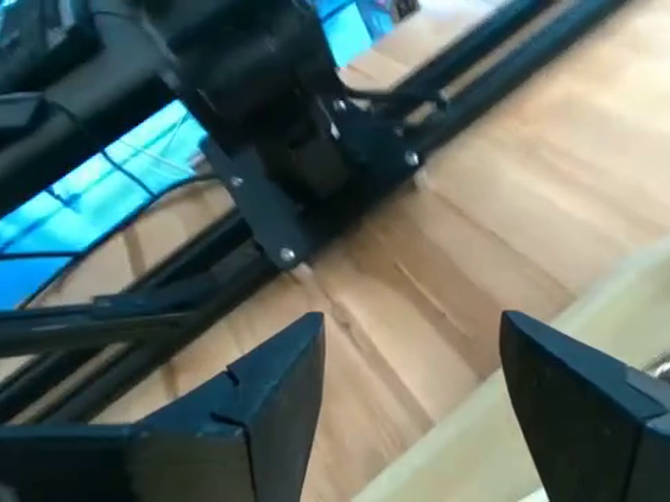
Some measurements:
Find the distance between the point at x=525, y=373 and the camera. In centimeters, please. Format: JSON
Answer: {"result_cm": 8.7}
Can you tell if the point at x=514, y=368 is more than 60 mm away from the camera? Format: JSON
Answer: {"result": true}
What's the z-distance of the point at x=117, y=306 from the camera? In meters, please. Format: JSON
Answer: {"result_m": 0.296}
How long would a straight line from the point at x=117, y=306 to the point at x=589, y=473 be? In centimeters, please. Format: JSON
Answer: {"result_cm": 28.9}
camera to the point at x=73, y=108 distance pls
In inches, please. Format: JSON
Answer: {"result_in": 20.1}
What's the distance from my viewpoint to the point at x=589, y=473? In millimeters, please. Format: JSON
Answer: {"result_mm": 67}
